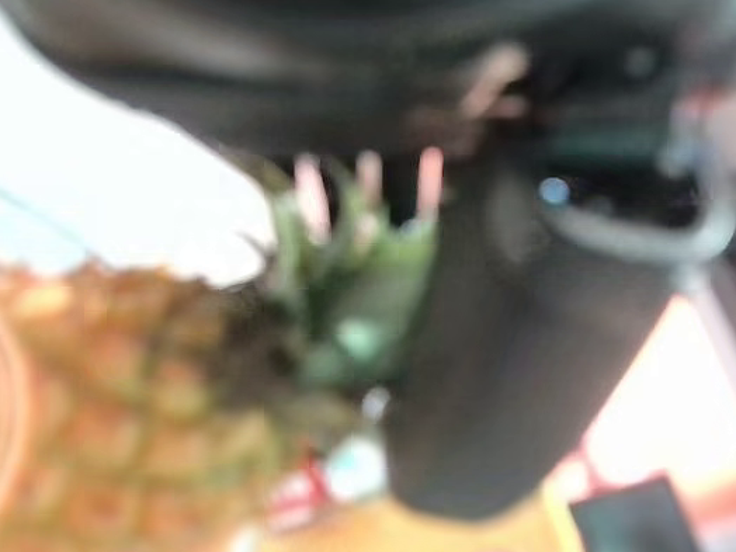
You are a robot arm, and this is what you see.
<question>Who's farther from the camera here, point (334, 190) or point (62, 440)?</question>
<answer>Point (334, 190).</answer>
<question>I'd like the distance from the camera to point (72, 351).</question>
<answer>7.4 cm.</answer>
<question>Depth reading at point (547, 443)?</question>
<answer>6.2 cm.</answer>
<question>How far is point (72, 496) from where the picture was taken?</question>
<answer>6.9 cm.</answer>
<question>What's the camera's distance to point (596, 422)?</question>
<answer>5.9 cm.</answer>
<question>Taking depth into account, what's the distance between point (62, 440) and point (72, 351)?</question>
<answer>1.4 cm.</answer>
